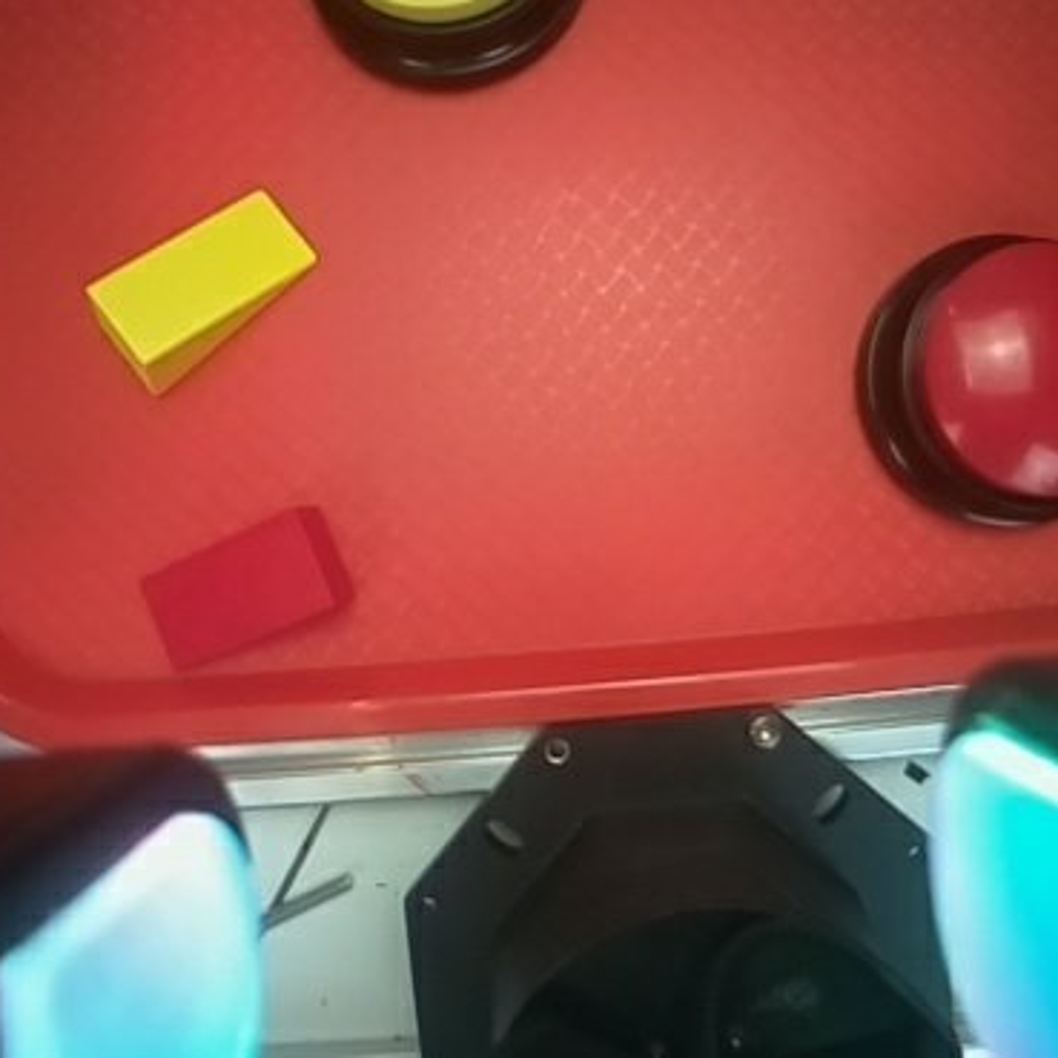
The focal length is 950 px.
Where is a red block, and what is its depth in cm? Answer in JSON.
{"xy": [270, 577], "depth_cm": 26.3}
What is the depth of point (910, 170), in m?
0.283
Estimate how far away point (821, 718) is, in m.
0.264
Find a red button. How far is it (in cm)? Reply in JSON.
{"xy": [1042, 362], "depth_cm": 24.4}
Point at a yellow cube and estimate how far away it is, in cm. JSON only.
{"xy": [182, 296], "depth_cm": 26.7}
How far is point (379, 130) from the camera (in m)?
0.281
